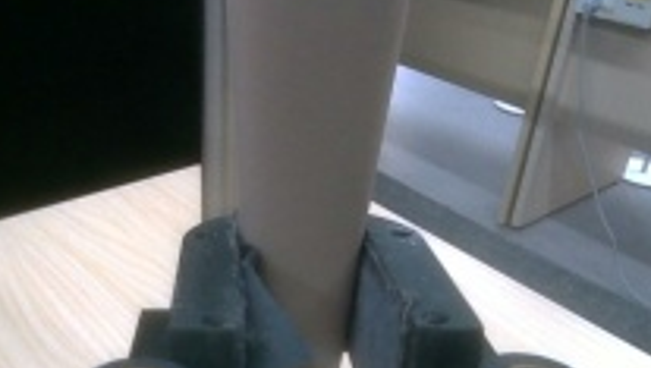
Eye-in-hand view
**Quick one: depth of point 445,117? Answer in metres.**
Looks like 2.814 metres.

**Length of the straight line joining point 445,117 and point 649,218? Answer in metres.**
approx 0.887 metres

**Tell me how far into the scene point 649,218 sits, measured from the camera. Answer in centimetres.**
Around 217.4 centimetres.

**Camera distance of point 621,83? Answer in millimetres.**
About 1721 millimetres.

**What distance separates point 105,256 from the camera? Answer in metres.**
0.538 metres from the camera.

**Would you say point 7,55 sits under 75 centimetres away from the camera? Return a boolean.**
false

